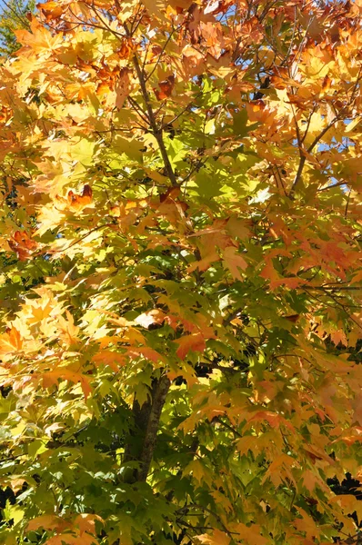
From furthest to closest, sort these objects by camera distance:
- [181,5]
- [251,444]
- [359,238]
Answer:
[359,238], [251,444], [181,5]

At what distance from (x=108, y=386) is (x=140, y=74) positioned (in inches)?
57.4

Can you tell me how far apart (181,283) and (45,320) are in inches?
27.0

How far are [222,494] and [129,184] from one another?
193 centimetres

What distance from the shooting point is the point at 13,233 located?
9.45 feet

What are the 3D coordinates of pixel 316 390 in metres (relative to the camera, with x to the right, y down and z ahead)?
(0.61, 0.53, 2.42)

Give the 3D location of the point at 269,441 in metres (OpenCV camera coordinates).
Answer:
(0.42, 0.81, 2.56)

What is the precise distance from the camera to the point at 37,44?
2.39 metres

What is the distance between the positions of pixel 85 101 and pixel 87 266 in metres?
1.21

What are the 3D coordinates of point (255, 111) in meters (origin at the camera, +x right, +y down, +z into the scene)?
(0.35, -0.76, 2.51)

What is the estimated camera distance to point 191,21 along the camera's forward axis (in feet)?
8.25

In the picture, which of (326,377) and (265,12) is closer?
(326,377)

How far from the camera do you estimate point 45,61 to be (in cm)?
246

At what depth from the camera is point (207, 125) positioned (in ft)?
8.59

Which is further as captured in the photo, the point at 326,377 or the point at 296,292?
the point at 296,292

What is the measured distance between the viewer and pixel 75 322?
2992mm

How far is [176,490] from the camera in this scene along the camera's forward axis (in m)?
3.28

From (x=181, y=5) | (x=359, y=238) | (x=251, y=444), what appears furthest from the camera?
(x=359, y=238)

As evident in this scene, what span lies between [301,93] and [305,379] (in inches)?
50.6

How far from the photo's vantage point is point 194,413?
290cm

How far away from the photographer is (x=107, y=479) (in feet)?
9.91

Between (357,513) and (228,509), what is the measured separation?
90cm
